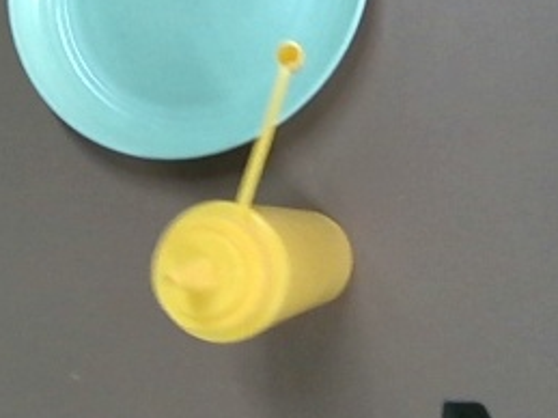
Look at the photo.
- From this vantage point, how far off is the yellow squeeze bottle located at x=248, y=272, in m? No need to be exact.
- 0.27 metres
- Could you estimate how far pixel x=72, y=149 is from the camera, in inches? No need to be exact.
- 18 inches
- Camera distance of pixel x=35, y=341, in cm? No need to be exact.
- 46 centimetres
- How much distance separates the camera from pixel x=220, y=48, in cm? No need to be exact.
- 43 centimetres
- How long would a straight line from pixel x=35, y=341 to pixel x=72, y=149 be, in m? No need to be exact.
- 0.10 metres
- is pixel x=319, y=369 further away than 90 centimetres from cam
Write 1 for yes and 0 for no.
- 0
